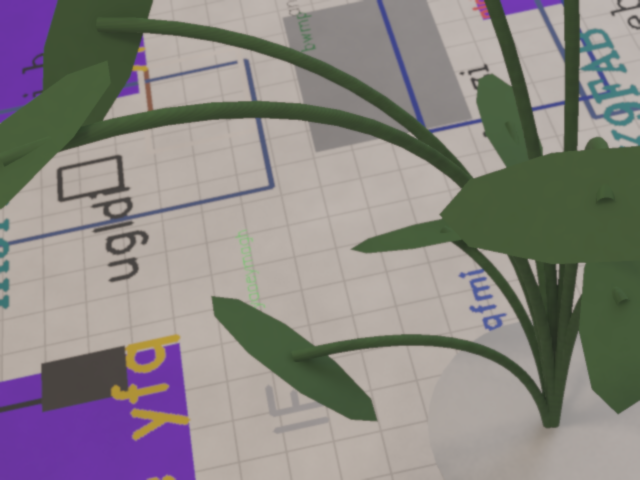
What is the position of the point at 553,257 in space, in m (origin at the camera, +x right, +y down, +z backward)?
(0.047, 0.004, -0.223)

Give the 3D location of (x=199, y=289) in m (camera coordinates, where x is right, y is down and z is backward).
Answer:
(-0.067, 0.027, -0.611)

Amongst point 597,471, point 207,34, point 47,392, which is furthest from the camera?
point 47,392

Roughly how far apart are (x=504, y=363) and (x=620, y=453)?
72mm

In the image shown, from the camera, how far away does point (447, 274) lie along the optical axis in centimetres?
59.7

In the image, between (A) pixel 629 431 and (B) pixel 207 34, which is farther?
(A) pixel 629 431

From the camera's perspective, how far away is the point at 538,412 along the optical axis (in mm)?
438

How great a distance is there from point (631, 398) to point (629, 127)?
1.236 feet

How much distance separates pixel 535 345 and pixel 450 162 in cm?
13.3

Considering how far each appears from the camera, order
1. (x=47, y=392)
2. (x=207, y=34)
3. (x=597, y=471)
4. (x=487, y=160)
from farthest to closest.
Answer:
(x=487, y=160), (x=47, y=392), (x=597, y=471), (x=207, y=34)

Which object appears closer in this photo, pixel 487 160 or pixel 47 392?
pixel 47 392

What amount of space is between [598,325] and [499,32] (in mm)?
89

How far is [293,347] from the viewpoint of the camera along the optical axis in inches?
14.33

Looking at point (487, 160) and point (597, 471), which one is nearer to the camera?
point (597, 471)

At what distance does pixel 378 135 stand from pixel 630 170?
70 millimetres

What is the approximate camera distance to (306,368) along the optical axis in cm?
35.8

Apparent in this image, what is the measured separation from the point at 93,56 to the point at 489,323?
0.328 meters

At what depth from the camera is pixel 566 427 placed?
0.433 m

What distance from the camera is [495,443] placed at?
1.418 ft

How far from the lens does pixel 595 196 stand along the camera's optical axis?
0.224 m

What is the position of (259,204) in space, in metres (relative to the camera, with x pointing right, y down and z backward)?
(-0.035, -0.021, -0.645)

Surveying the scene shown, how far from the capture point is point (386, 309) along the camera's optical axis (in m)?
0.587

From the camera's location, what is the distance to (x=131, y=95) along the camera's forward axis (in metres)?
0.717
